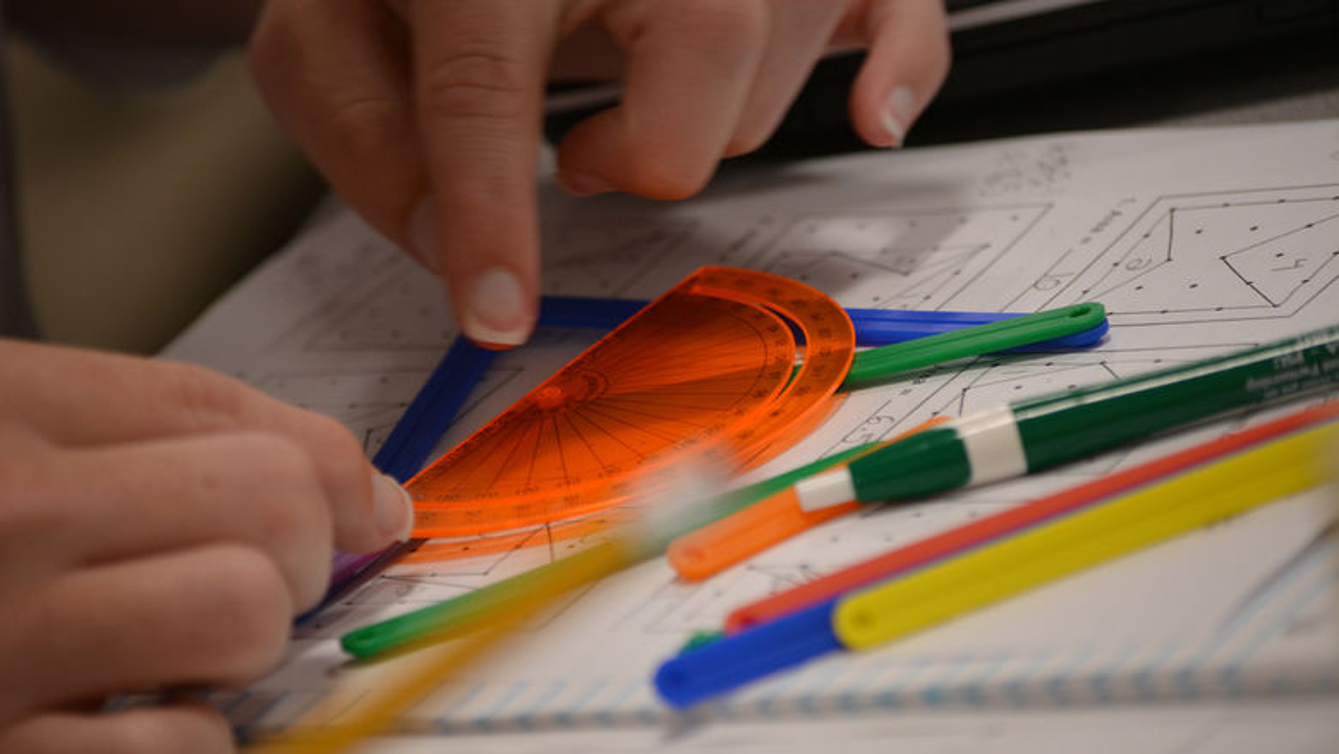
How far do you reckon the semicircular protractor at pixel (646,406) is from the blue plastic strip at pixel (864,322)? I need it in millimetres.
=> 39 millimeters
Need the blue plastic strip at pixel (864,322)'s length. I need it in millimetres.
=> 93 millimeters
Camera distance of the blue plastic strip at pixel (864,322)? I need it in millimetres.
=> 262 millimeters
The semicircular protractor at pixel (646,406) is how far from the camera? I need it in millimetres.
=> 257 millimeters
